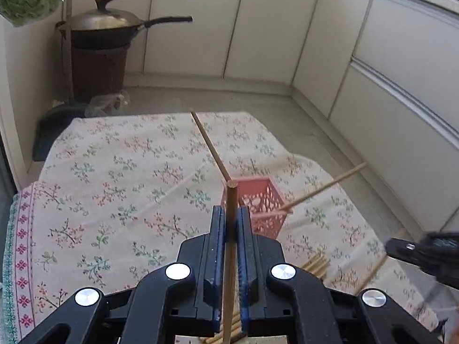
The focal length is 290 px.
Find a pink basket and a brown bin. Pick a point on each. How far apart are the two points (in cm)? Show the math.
Pink basket: pixel (260, 194), depth ≈ 42.9 cm
Brown bin: pixel (97, 70), depth ≈ 96.5 cm
Difference across the image ≈ 63.8 cm
Depth difference = 96.5 − 42.9 = 53.6 cm
Distance = √(difference across the image² + depth difference²) = √(63.8² + 53.6²) = 83.3 cm
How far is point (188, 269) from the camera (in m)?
0.08
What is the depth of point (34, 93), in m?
0.79
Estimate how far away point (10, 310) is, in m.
0.23
